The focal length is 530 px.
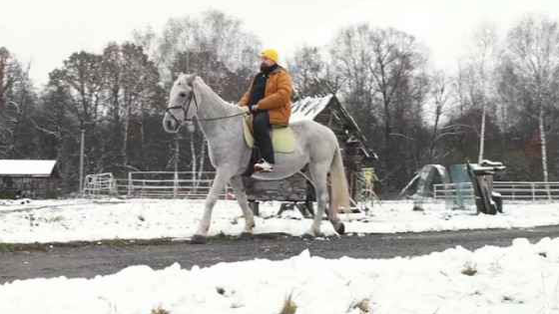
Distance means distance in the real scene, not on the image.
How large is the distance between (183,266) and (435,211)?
64.2 ft

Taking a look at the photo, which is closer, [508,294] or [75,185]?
[508,294]

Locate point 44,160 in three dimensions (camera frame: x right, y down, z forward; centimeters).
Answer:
(-2083, 36, 4532)

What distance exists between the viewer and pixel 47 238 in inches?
267

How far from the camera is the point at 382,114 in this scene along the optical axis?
52.7 metres

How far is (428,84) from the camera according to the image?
174 feet

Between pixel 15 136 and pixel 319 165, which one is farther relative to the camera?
pixel 15 136

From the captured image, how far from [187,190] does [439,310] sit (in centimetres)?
3461

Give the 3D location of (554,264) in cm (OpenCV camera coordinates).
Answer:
(255, 99, 518)

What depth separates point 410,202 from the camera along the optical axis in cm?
3381

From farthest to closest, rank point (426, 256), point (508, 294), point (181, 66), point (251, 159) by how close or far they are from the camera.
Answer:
point (181, 66)
point (251, 159)
point (426, 256)
point (508, 294)

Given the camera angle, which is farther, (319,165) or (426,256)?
(319,165)

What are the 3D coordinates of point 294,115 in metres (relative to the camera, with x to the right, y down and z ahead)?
(0.60, -1.72, 21.41)

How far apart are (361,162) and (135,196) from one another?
62.3 ft

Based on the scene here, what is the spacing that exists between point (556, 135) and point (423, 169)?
35.0 meters

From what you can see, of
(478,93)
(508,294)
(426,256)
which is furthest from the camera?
(478,93)

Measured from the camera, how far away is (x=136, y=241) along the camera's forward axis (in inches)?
279

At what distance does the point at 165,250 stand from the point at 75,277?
218cm

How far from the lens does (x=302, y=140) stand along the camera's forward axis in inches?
368

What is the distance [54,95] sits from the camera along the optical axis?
50.3 meters

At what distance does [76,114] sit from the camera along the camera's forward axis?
1955 inches

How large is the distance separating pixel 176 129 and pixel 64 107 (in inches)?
1833

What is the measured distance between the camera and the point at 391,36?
52029 millimetres
